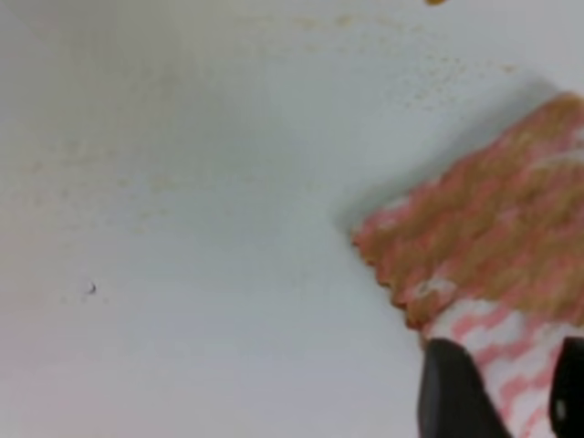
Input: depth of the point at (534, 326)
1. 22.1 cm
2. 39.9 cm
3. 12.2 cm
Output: 1
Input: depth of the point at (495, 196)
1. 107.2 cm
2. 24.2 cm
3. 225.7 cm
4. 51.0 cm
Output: 2
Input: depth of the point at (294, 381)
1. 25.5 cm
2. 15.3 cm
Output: 1
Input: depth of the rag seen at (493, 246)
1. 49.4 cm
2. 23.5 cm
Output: 2
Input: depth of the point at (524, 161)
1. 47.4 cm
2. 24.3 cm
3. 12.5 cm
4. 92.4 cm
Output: 2
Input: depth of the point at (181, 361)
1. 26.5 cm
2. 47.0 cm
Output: 1
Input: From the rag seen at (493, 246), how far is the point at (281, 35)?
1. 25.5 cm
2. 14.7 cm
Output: 2
